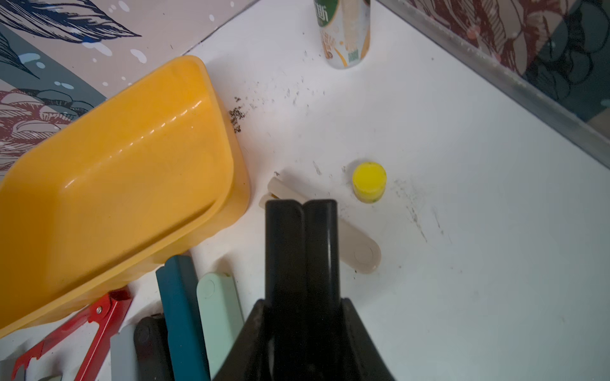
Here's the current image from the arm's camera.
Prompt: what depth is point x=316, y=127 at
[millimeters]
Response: About 290 mm

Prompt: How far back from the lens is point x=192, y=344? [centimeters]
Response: About 21.1 cm

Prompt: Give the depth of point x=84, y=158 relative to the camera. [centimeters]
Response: About 35.0 cm

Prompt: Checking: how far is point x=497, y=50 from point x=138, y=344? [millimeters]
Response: About 553 mm

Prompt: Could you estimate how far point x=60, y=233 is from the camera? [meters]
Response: About 0.332 m

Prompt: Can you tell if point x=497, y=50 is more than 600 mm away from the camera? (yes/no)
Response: No

